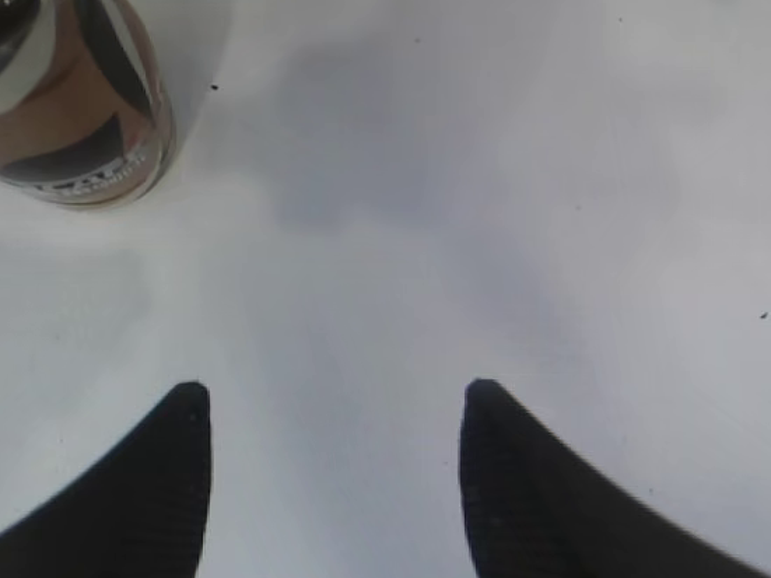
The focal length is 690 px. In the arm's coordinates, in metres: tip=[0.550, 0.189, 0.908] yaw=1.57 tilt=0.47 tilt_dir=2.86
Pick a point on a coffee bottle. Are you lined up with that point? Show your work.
Coffee bottle: pixel (32, 69)
Spot straight below the gripper: (281, 366)
Gap right in the picture ~ -0.057 m
Gap up in the picture ~ 0.066 m
Picture right, in the arm's axes = (cos(yaw), sin(yaw)) = (cos(1.57), sin(1.57)) = (0.001, 1.000)
Picture up, in the arm's axes = (-sin(yaw), cos(yaw)) = (-1.000, 0.001)
Move = gap right * picture right + gap up * picture up = -0.057 * (0.001, 1.000) + 0.066 * (-1.000, 0.001) = (-0.066, -0.057) m
Goal = tip + move = (0.550, 0.189) + (-0.066, -0.057) = (0.484, 0.132) m
Length of the move = sqrt((-0.066)**2 + (-0.057)**2) = 0.087 m
Lined up (within 0.02 m)? 0.087 >= 0.02, so no
